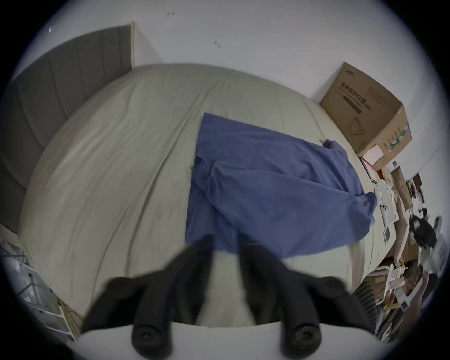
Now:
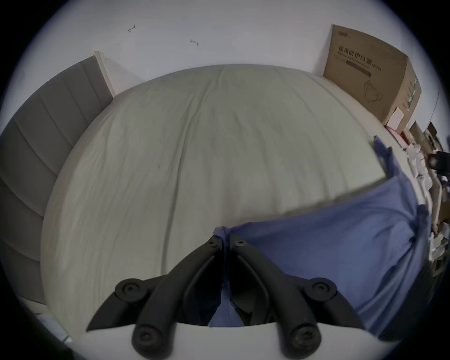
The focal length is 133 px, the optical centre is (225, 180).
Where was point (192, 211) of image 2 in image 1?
[184, 154]
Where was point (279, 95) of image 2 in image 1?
[266, 107]
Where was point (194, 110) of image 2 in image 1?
[200, 100]
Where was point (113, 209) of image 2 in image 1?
[128, 145]
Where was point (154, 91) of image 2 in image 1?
[172, 75]
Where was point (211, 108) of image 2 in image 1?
[212, 103]
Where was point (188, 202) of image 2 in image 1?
[183, 150]
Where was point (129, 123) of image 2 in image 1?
[148, 95]
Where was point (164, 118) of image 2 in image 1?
[178, 99]
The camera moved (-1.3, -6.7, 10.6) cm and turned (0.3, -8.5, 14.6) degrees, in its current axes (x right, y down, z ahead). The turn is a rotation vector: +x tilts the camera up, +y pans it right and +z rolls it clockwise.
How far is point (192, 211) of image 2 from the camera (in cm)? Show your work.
Match in image 1: (184, 154)
Lens distortion: small
Corrected for the turn = (184, 154) rotated by (-0.3, 8.5, -14.6) degrees = (200, 164)
Disparity in y = 164 - 211 = -47 px
Pixels from centre = 164 - 180 = -16 px
Depth = (focal length · move down - pixels from centre · move ahead) / disparity = (133 · (-6.7) - (-16) · 10.6) / (-47) = (-891.1 - (-169.6)) / (-47) = -721.5 / (-47) = 15.4 cm
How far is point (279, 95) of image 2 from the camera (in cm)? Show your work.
Match in image 1: (266, 107)
Lens distortion: too large to triangulate
Depth ≈ 30.4 cm
